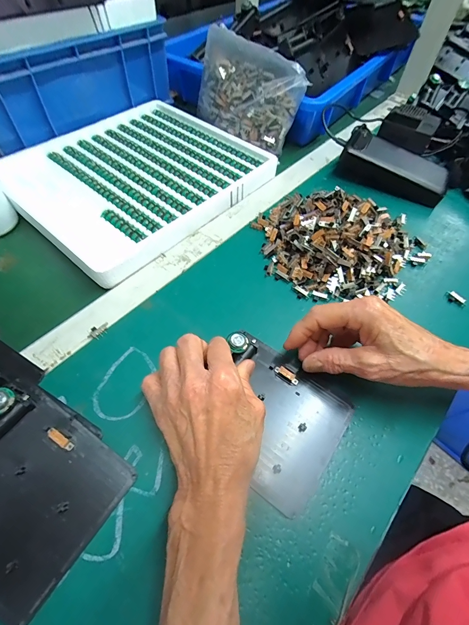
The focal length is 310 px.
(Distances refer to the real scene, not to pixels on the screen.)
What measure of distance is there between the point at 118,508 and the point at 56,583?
54 millimetres

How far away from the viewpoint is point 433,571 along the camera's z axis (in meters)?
0.29

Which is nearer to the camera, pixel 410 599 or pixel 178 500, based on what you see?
pixel 178 500

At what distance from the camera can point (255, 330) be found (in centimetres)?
32.9

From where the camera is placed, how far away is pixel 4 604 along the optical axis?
201 mm

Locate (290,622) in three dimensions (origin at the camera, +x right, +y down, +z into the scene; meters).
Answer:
(0.037, 0.203, 0.204)

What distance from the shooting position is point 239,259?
0.38 metres

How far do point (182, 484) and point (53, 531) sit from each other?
10.0cm

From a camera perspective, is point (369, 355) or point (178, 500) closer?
point (178, 500)

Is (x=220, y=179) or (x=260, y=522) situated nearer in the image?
(x=260, y=522)

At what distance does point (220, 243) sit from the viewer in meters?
0.40

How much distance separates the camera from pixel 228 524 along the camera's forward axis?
19.8 cm

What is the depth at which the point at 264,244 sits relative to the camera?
394mm

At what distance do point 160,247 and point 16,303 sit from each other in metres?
0.17

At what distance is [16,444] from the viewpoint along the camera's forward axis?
9.42 inches

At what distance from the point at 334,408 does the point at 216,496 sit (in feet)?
0.44

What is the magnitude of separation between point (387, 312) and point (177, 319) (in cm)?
19.9

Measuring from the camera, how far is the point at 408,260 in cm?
38.2

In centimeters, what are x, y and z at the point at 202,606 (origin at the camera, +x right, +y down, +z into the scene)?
(-1.8, 16.2, 17.2)

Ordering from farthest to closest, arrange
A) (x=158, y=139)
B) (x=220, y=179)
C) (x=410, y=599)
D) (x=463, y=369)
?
(x=158, y=139), (x=220, y=179), (x=410, y=599), (x=463, y=369)

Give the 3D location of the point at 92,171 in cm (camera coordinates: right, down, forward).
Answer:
(-20.4, -20.3, 45.1)

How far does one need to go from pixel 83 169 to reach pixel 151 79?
0.24 m

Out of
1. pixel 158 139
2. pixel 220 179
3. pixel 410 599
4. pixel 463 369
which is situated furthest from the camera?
pixel 158 139
